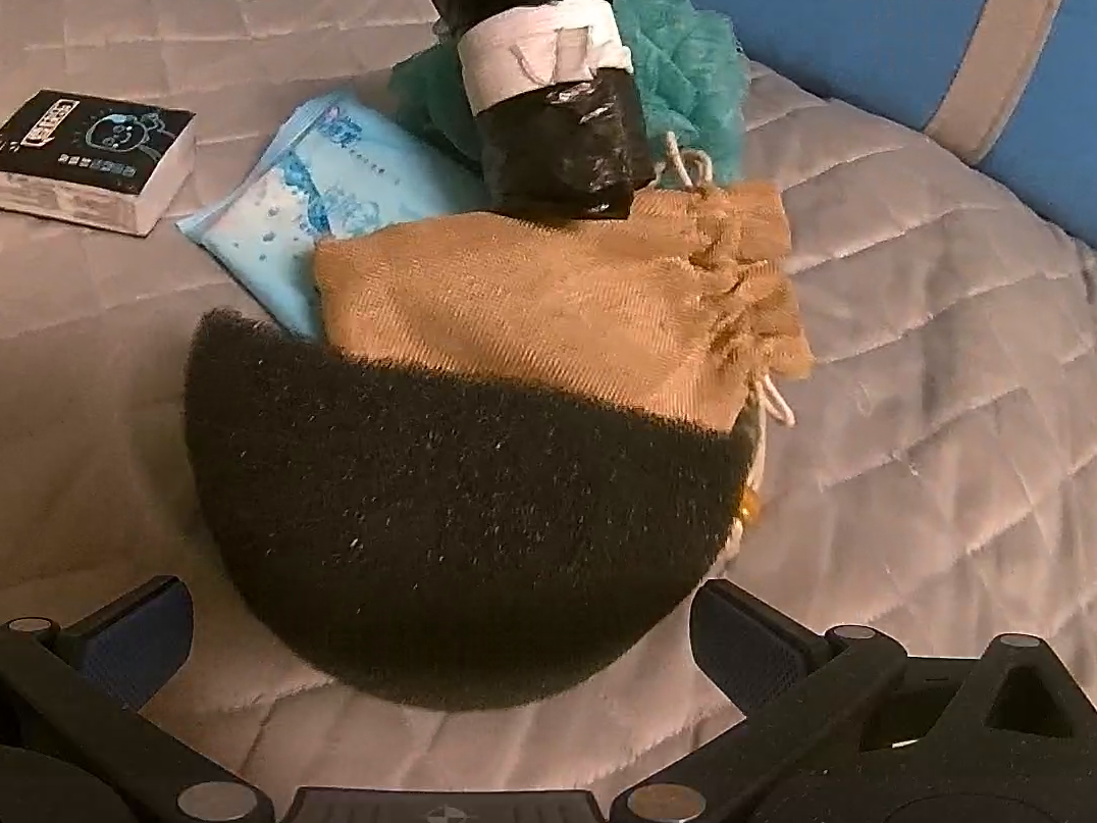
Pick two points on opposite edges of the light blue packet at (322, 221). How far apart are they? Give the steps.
Actual size ≈ 6.9 cm
Endpoints: (249, 291), (414, 136)
Size in the image = √((414 - 249)² + (291 - 136)²) = 226 px
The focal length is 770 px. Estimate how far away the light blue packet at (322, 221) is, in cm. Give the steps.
Depth = focal length × actual size / size in the image = 770 × 6.9 / 226 = 23.5 cm
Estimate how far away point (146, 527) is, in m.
0.174
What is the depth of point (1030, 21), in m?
0.276
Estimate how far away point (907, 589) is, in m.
0.185
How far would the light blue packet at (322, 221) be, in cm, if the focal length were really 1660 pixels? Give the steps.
Depth = focal length × actual size / size in the image = 1660 × 6.9 / 226 = 50.7 cm
